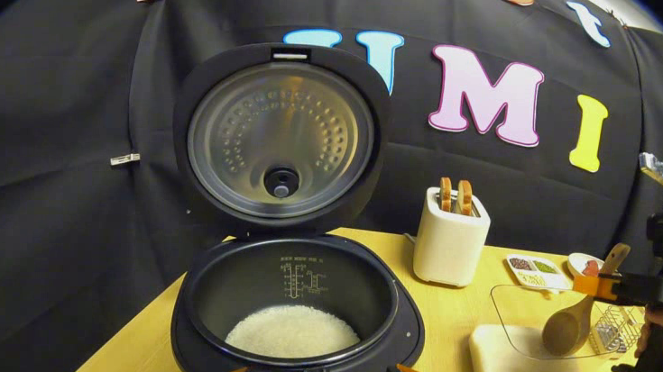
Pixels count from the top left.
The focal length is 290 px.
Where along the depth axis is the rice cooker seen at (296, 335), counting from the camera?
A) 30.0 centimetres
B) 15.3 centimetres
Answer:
A) 30.0 centimetres
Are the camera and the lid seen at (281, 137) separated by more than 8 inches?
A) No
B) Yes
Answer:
B) Yes
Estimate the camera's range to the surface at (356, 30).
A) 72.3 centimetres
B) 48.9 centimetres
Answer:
A) 72.3 centimetres
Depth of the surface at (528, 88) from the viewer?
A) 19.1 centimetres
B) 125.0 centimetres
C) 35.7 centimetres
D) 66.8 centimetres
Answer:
D) 66.8 centimetres
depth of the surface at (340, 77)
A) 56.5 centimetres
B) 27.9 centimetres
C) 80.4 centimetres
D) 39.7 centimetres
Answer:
B) 27.9 centimetres
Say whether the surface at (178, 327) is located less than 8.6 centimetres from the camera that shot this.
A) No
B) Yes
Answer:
A) No
